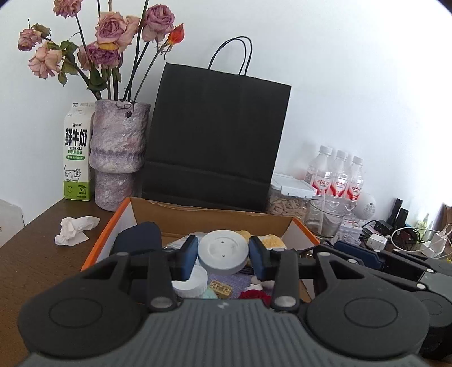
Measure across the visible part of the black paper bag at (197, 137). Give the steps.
Physical span ≈ 25.1 cm
Edge pixels: (150, 128), (277, 154)
Span in pixels = √((277 − 150)² + (154 − 128)²) = 130 px
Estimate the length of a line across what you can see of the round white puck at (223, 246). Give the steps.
Physical span ≈ 3.4 cm
Edge pixels: (223, 229), (223, 275)
Span in pixels = 275 − 229 = 46 px
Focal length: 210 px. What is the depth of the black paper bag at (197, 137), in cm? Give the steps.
Depth = focal length × physical span ÷ span in pixels = 210 × 25.1 ÷ 130 = 40.5 cm
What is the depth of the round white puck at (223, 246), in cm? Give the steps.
Depth = focal length × physical span ÷ span in pixels = 210 × 3.4 ÷ 46 = 15.5 cm
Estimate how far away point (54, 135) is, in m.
0.462
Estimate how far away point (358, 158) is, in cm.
50.3
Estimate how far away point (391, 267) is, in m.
0.135
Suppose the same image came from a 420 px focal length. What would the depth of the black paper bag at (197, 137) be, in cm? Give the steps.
Depth = focal length × physical span ÷ span in pixels = 420 × 25.1 ÷ 130 = 81.1 cm
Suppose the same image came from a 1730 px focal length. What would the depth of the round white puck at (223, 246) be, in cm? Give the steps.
Depth = focal length × physical span ÷ span in pixels = 1730 × 3.4 ÷ 46 = 127.9 cm
